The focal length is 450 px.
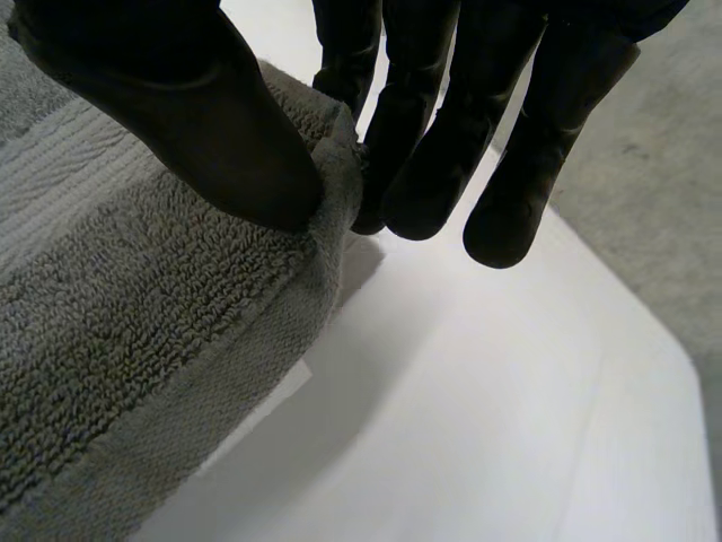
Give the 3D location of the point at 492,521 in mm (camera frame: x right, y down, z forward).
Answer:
(62, 117, 203)

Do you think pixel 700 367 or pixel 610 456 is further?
pixel 700 367

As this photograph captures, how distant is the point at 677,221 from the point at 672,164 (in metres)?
0.07

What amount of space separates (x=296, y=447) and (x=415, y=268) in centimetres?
15.0

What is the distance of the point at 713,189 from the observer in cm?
46.8

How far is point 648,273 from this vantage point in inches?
20.74

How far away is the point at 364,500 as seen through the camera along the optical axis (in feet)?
0.57

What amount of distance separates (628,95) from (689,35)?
69mm

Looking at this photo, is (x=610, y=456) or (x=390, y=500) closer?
(x=390, y=500)

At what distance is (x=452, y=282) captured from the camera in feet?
0.99

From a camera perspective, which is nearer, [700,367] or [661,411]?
[661,411]

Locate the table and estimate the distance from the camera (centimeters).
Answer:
(474, 429), 23.1 centimeters

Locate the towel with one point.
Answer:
[124,317]

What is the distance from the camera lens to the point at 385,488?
0.18m

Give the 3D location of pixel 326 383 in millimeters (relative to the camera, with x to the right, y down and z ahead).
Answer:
(-13, 51, 194)

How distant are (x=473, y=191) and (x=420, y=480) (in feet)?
1.01

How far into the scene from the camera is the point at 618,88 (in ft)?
1.59

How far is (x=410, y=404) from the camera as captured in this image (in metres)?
0.21

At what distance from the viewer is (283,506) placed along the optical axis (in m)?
0.15
